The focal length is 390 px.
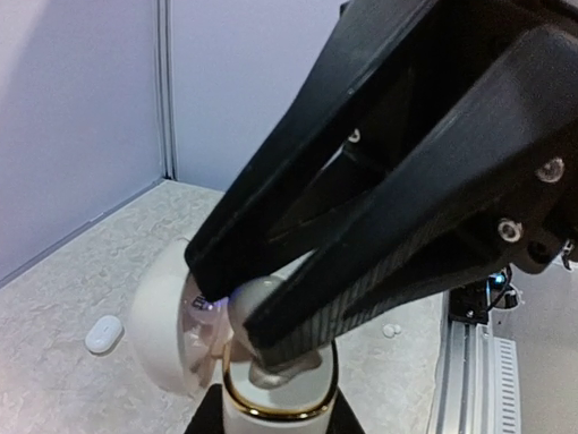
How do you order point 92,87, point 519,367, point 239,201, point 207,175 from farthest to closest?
point 207,175 → point 92,87 → point 519,367 → point 239,201

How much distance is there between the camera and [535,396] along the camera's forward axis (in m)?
0.428

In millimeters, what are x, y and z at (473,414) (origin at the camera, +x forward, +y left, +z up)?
(412, -236, -252)

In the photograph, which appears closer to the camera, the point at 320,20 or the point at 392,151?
the point at 392,151

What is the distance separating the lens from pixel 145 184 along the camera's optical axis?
0.964 metres

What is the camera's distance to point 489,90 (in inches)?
2.20

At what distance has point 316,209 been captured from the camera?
3.54 inches

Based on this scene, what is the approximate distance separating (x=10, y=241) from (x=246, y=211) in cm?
74.0

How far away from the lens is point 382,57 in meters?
0.066

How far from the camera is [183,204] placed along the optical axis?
2.831 ft

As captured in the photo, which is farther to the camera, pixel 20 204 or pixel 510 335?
pixel 20 204

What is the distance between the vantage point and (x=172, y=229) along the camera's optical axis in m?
0.764

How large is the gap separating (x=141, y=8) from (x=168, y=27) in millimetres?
94

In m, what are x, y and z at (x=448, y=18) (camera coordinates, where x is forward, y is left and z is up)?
(0.075, -0.037, 0.045)

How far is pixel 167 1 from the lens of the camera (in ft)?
2.677

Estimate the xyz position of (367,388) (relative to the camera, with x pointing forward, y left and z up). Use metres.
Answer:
(0.458, -0.102, -0.220)

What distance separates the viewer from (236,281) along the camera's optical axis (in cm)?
7.4

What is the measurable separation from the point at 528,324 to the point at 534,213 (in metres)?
0.623

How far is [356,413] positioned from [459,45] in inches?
17.51

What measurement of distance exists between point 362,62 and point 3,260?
0.761 meters

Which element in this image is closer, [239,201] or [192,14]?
[239,201]

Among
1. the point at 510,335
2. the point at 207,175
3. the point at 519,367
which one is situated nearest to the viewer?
the point at 519,367
